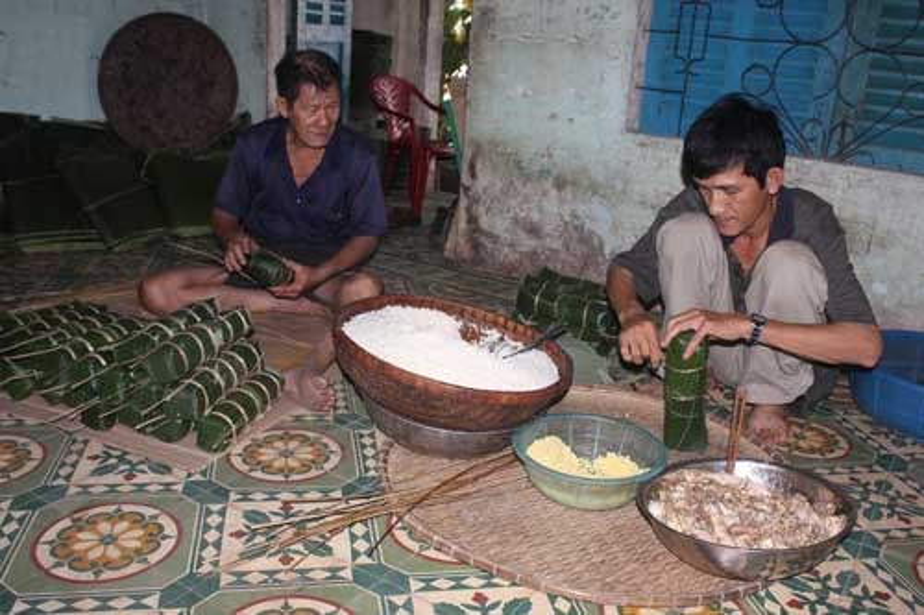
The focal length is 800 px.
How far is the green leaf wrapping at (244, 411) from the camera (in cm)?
268.4
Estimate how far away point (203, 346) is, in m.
2.725
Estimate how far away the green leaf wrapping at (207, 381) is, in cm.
270.9
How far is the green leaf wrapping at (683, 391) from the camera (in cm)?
257.4
